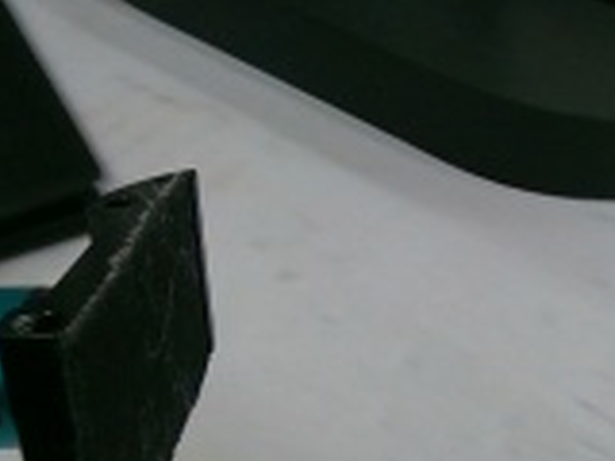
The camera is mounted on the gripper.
From where the picture was taken, the point at column 597, row 55 is about 12.2 inches away.
Comparing how far the black oval metal tray at column 455, row 1 and the point at column 232, row 416 are from the camera, the farther is the black oval metal tray at column 455, row 1.
The point at column 90, row 197 lies at roughly 9.2 inches from the camera.
The distance between the lens and the point at column 159, row 78 is 11.8 inches.
